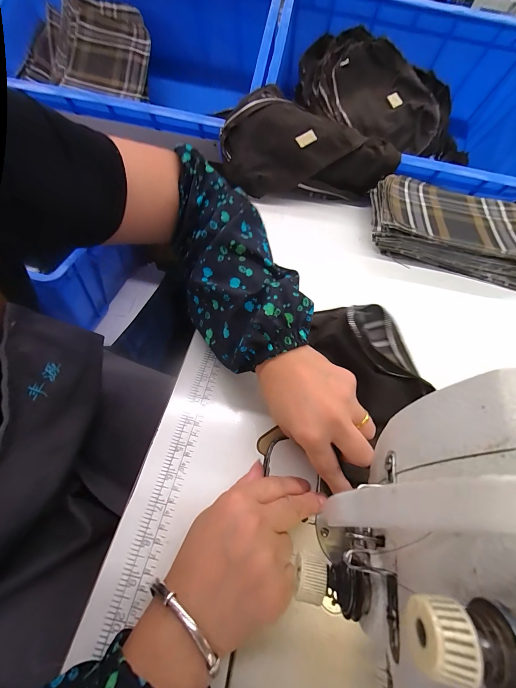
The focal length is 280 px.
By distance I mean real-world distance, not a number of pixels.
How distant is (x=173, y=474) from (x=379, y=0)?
34.02 inches

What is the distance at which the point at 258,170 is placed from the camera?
47.9 cm

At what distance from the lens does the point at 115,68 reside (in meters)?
0.581

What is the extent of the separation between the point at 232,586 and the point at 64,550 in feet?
0.942

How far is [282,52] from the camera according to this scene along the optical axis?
21.09 inches

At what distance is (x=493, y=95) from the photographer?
2.054 ft

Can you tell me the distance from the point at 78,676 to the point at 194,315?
276mm

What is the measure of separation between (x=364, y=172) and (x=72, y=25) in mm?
657

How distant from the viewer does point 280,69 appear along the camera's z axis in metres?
0.555

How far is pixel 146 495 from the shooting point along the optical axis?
25.5 cm

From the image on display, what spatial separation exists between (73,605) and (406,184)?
0.763 meters

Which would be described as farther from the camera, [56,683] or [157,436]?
[157,436]

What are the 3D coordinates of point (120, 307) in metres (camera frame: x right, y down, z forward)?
(-0.366, -0.096, 0.763)

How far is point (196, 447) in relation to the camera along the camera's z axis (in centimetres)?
28.1

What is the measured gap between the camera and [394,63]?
53.1 centimetres

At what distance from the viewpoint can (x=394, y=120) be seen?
52.6 cm

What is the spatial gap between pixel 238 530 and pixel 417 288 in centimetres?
42.5

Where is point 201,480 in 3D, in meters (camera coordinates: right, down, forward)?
(-0.052, 0.127, 0.265)

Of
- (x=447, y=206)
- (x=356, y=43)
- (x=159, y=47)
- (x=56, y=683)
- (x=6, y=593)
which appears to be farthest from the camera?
(x=159, y=47)

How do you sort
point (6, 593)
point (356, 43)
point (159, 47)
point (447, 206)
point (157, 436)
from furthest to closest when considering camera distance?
point (159, 47), point (356, 43), point (447, 206), point (6, 593), point (157, 436)

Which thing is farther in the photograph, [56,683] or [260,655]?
[260,655]

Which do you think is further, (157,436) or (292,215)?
(292,215)

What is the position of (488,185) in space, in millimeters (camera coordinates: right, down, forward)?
(416, -286, 504)
